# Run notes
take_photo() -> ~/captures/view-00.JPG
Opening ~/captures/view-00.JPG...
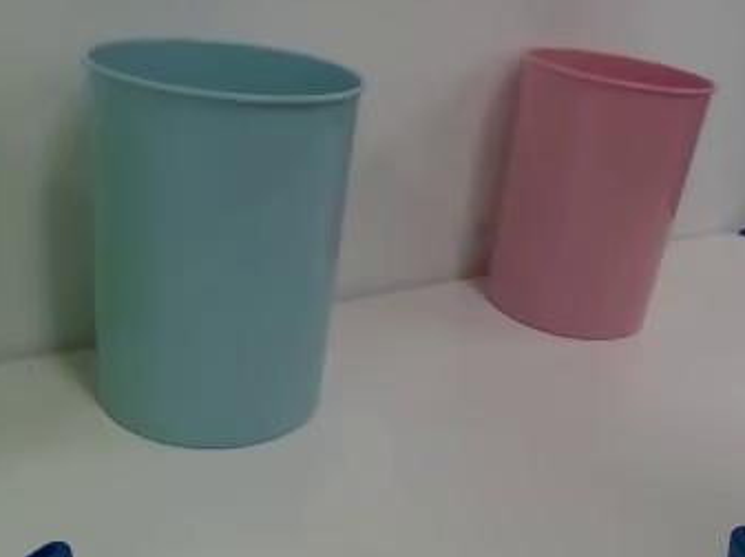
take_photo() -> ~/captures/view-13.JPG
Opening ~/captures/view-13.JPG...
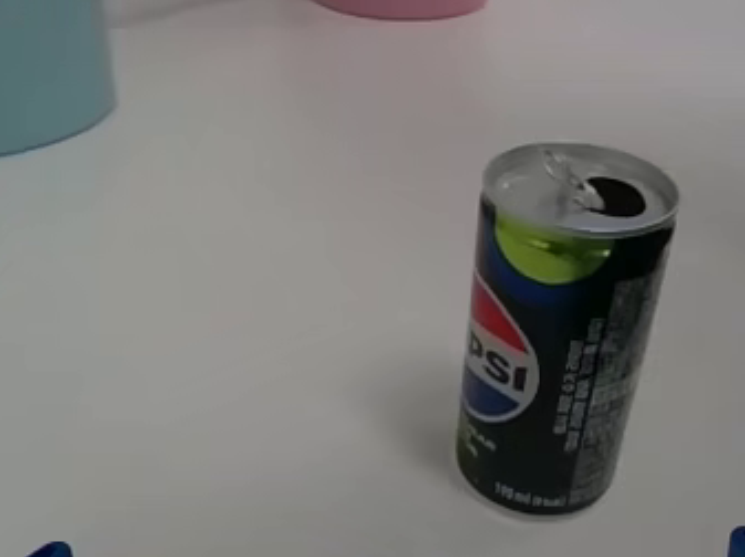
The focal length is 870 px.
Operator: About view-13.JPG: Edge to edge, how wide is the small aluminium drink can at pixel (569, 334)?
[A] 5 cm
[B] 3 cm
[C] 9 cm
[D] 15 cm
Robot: A
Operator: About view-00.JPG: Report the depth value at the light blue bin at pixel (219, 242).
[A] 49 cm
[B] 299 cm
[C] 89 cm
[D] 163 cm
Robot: A
